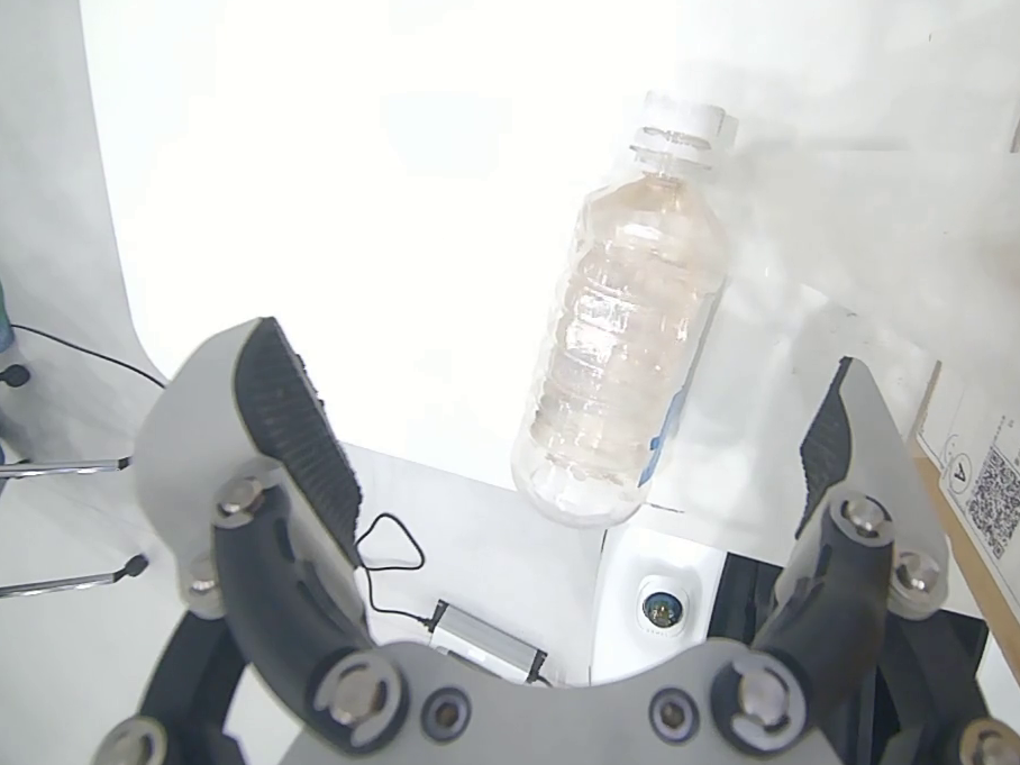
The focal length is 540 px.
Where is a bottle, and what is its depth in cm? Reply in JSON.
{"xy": [648, 246], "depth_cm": 19.5}
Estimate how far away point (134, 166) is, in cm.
30.8
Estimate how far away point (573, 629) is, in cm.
121.8
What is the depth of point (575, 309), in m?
0.210
